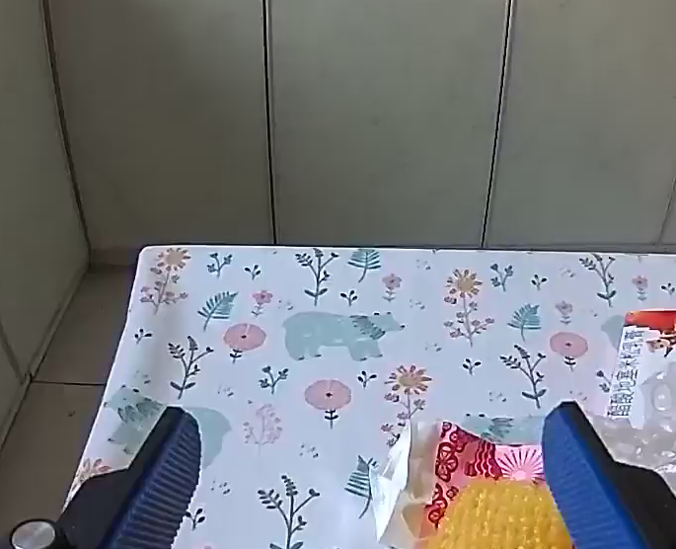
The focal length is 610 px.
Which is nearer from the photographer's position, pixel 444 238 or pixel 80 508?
pixel 80 508

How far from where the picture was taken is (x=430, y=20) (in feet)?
2.969

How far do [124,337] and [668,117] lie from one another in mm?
1048

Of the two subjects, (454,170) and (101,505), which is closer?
(101,505)

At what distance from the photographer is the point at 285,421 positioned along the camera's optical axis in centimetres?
28.4

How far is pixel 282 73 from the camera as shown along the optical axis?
37.54 inches

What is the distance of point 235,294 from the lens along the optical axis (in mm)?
355

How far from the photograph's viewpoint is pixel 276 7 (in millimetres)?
891

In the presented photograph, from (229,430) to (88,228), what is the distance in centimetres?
95.3

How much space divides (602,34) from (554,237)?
1.363ft

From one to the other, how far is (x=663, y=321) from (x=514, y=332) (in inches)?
3.33

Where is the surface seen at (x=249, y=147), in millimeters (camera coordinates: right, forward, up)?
(-155, 1030, 218)

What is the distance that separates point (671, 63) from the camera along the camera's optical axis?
932mm

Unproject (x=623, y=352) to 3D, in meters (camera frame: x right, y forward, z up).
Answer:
(0.145, 0.284, -0.040)

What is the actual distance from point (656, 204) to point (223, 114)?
85.5cm

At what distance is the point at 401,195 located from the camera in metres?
1.090

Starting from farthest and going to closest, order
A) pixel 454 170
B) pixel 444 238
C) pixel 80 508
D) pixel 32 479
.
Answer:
pixel 444 238, pixel 454 170, pixel 32 479, pixel 80 508

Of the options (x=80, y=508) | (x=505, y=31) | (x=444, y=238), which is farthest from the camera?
(x=444, y=238)

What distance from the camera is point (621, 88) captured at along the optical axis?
0.965 meters

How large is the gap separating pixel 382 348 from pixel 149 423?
0.419ft

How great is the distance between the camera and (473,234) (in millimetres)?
1143

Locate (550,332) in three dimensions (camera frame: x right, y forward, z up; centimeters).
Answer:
(12.1, 33.3, -3.4)

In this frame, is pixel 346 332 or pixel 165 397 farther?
pixel 346 332
